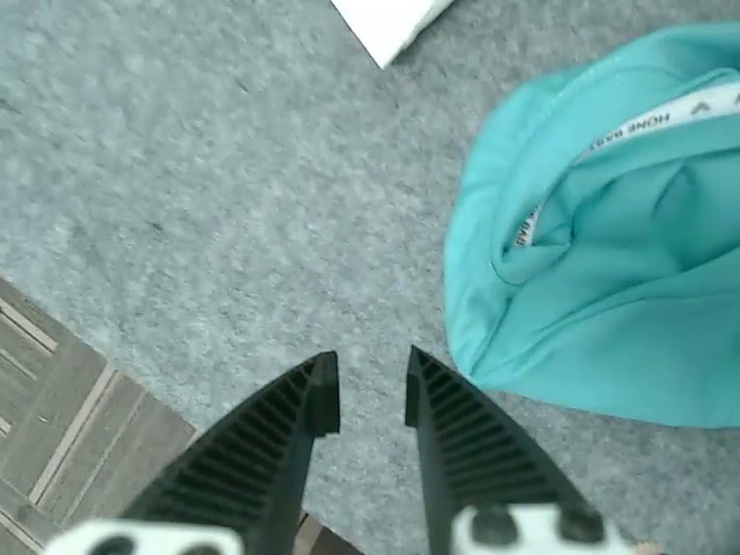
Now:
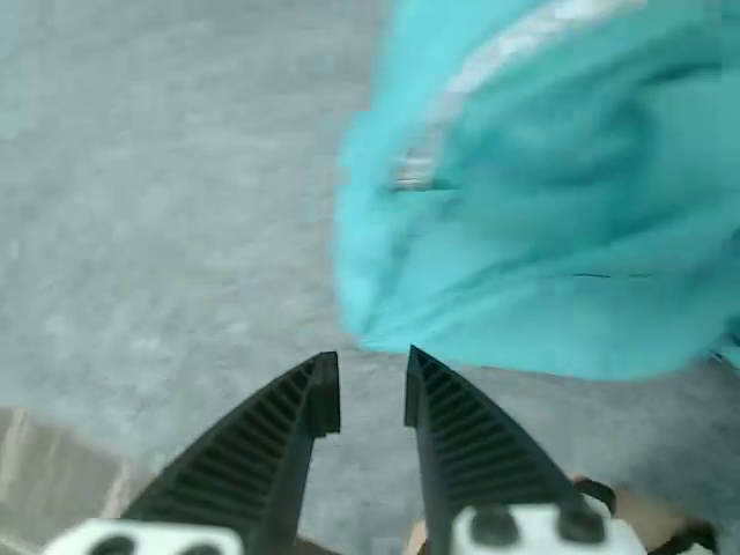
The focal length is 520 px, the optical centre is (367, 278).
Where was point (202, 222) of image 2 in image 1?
[349, 253]
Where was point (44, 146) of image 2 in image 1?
[236, 172]
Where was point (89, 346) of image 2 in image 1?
[228, 342]
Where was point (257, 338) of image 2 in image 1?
[373, 360]
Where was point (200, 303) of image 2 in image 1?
[331, 321]
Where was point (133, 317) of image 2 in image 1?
[271, 324]
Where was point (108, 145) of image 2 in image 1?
[287, 179]
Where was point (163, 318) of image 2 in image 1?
[296, 329]
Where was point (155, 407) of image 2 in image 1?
hidden
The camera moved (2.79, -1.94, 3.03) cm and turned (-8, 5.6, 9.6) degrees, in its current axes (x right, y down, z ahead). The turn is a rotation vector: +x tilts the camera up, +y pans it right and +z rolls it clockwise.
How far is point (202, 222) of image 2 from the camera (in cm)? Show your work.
Same point in image 1: (349, 253)
Lens distortion: small
Corrected for the turn = (349, 253) rotated by (8, -5.6, -9.6) degrees = (287, 187)
Shift in x = 287 − 202 = 85 px
Pixels from centre = 287 − 367 = -80 px
Depth = (focal length × move right − pixels from centre × move ahead) / shift = (520 × 2.79 − (-80) × 3.03) / 85 = (1450.8 − (-242.4)) / 85 = 1693.2 / 85 = 19.9 cm
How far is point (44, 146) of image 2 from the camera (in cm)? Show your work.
Same point in image 1: (236, 172)
Lens distortion: small
Corrected for the turn = (236, 172) rotated by (8, -5.6, -9.6) degrees = (151, 119)
Shift in x = 151 − 44 = 107 px
Pixels from centre = 151 − 367 = -216 px
Depth = (focal length × move right − pixels from centre × move ahead) / shift = (520 × 2.79 − (-216) × 3.03) / 107 = (1450.8 − (-654.48)) / 107 = 2105.28 / 107 = 19.7 cm
